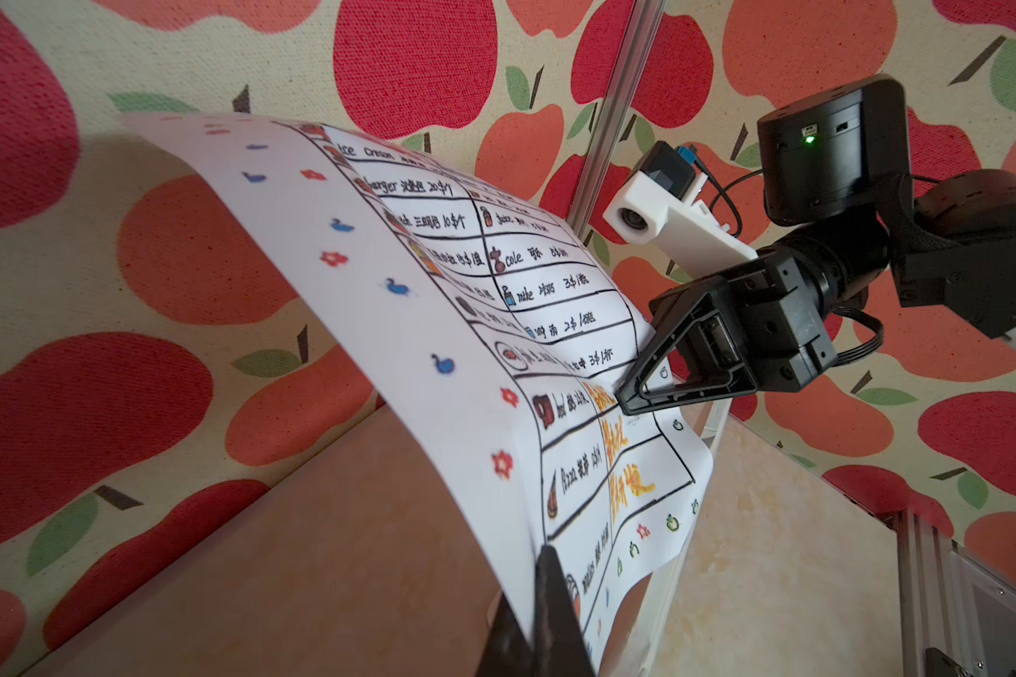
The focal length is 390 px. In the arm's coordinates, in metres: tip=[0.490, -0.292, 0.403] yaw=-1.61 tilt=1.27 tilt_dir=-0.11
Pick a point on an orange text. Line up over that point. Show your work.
Orange text: at (623, 479)
Spot straight below the gripper: (534, 564)
Error right in the image: about 0.062 m
Error up in the image: about 0.063 m
Image right, in the arm's axes = (cos(yaw), sin(yaw)) = (cos(-1.61), sin(-1.61)) = (-0.039, -0.999)
Image up, in the arm's axes = (-sin(yaw), cos(yaw)) = (0.999, -0.039)
Move = error right * image right + error up * image up = 0.062 * (-0.039, -0.999) + 0.063 * (0.999, -0.039) = (0.061, -0.064) m
Goal = tip + move = (0.490, -0.292) + (0.061, -0.064) = (0.551, -0.356) m
Length of the move = sqrt(0.061^2 + (-0.064)^2) = 0.088 m
Lined up before the move (within 0.02 m)? 0.088 >= 0.02, so no
